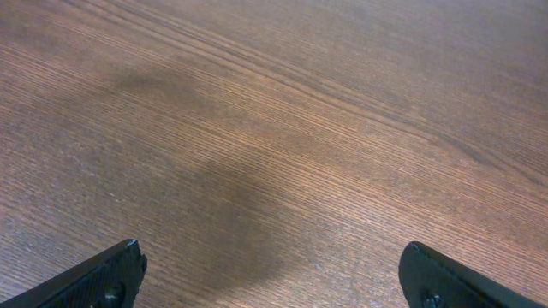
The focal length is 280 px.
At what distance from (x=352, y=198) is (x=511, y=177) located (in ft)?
0.502

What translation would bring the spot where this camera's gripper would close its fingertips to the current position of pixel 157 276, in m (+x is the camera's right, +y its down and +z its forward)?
(-0.066, 0.037, 0.065)

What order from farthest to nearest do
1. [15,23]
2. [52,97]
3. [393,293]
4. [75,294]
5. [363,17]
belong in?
[363,17]
[15,23]
[52,97]
[393,293]
[75,294]

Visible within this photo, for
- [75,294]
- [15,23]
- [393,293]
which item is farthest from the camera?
[15,23]

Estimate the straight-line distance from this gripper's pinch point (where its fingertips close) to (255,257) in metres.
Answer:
0.085

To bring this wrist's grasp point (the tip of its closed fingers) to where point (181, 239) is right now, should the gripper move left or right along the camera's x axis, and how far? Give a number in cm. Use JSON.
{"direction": "left", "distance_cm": 5.6}

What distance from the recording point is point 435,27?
1.104 ft

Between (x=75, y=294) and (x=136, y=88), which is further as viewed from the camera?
(x=136, y=88)

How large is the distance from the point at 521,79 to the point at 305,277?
13.23 inches

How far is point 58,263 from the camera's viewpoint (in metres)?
0.156

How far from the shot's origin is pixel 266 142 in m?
0.216

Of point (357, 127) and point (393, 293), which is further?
point (357, 127)

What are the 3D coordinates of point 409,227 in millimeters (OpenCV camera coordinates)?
(100, 54, 200)

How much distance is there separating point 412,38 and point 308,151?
0.692ft

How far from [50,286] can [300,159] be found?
170 millimetres

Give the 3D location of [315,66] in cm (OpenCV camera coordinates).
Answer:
(4.2, -8.4, 26.8)

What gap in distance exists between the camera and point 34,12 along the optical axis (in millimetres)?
245

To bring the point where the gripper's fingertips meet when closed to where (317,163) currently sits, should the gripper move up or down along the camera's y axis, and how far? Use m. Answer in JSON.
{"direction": "up", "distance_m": 0.027}

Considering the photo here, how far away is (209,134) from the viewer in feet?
0.695

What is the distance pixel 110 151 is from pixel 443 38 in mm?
371

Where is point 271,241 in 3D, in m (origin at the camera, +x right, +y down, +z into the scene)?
(0.000, 0.057, 0.180)

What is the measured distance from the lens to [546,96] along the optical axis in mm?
303

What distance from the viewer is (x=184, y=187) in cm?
18.9

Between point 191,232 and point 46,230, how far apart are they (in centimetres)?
8.4

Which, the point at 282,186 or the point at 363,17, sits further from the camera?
the point at 363,17

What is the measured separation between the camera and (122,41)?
24.5 centimetres

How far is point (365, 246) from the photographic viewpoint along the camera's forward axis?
188mm
